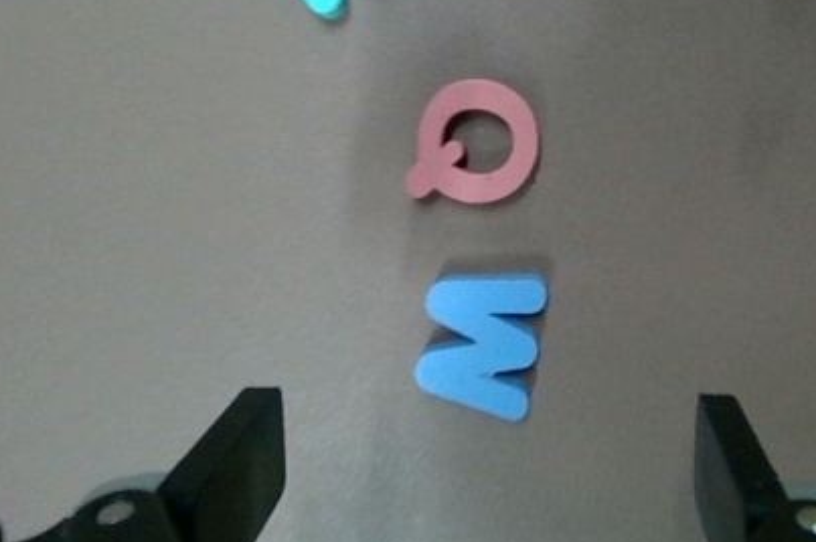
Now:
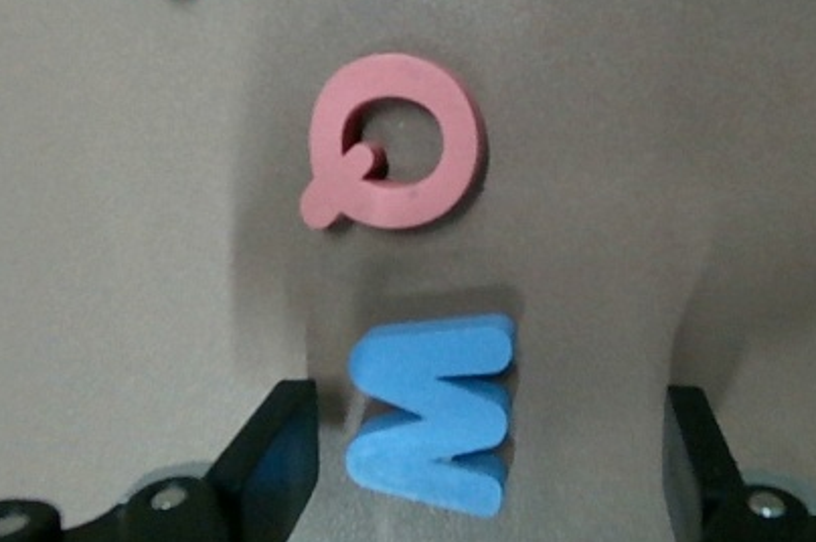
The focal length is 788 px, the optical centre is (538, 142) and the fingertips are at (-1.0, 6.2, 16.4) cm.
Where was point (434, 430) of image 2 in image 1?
[483, 352]
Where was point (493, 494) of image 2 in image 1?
[521, 403]
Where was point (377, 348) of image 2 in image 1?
[448, 290]
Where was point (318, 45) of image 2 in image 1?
[428, 67]
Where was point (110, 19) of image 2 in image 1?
[282, 34]
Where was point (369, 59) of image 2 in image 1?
[466, 82]
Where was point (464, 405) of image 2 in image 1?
[506, 335]
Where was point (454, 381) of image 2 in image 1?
[501, 317]
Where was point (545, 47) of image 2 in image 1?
[588, 86]
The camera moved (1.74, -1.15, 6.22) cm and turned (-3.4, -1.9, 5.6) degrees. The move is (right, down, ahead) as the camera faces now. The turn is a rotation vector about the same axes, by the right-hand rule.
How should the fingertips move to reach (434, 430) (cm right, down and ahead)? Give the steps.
In image 1: (483, 352)
Lens distortion: small
Without the rotation = (483, 352) rotated by (3.4, 1.9, -5.6) degrees = (528, 305)
Parallax in y = 305 − 430 = -125 px
Pixels from centre = 305 − 142 = 163 px
Depth = (focal length × move down − pixels from centre × move ahead) ÷ parallax = (788 × (-1.15) − 163 × 6.22) ÷ (-125) = (-906.2 − 1013.86) ÷ (-125) = -1920.06 ÷ (-125) = 15.4 cm
Right of the camera = (x − centre x) × depth ÷ focal length = (434 − 538) × 15.4 ÷ 788 = -2.0 cm
Down from the camera = (y − centre y) × depth ÷ focal length = (430 − 142) × 15.4 ÷ 788 = 5.6 cm
From the fingertips = (right, down, depth) − fingertips = (-2.0, 5.6, 15.4) − (-1.0, 6.2, 16.4) = (-1.0, -0.6, -1.0) cm
Between the fingers? yes
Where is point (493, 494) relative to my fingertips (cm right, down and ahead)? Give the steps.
In image 1: (521, 403)
Lens distortion: small
Without the rotation = (521, 403) rotated by (3.4, 1.9, -5.6) degrees = (570, 351)
Parallax in y = 351 − 494 = -143 px
Pixels from centre = 351 − 142 = 209 px
Depth = (focal length × move down − pixels from centre × move ahead) ÷ parallax = (788 × (-1.15) − 209 × 6.22) ÷ (-143) = (-906.2 − 1299.98) ÷ (-143) = -2206.18 ÷ (-143) = 15.4 cm
Right of the camera = (x − centre x) × depth ÷ focal length = (493 − 538) × 15.4 ÷ 788 = -0.9 cm
Down from the camera = (y − centre y) × depth ÷ focal length = (494 − 142) × 15.4 ÷ 788 = 6.9 cm
From the fingertips = (right, down, depth) − fingertips = (-0.9, 6.9, 15.4) − (-1.0, 6.2, 16.4) = (0.1, 0.7, -1.0) cm
Between the fingers? yes
